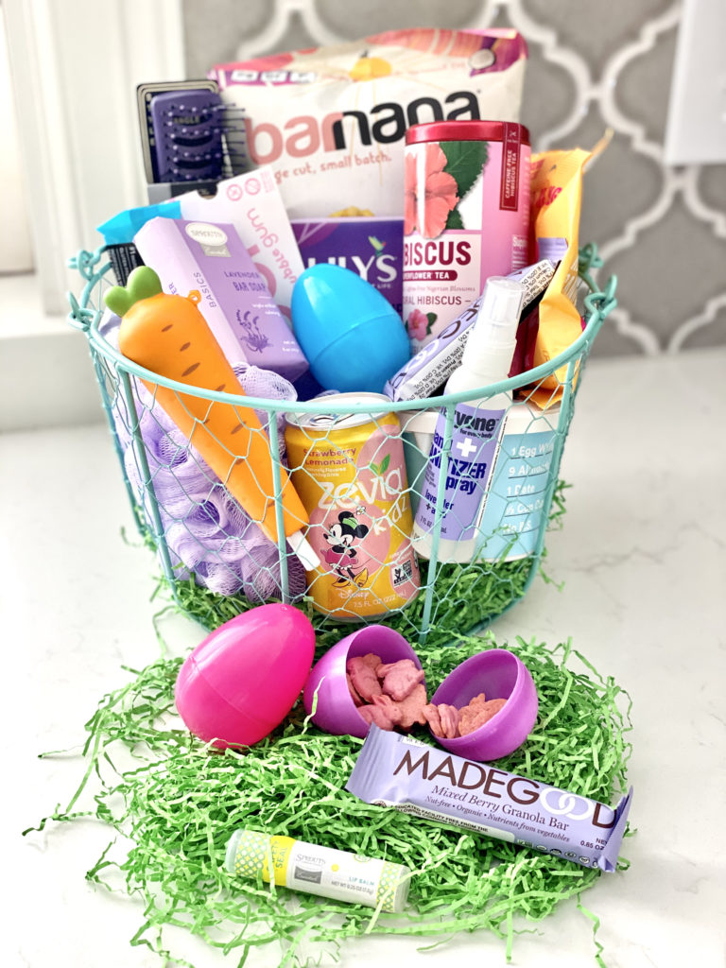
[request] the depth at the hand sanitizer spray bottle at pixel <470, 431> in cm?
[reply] 58.0
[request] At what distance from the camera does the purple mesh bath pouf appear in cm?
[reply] 59.9
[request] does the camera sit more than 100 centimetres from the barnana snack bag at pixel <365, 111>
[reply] No.
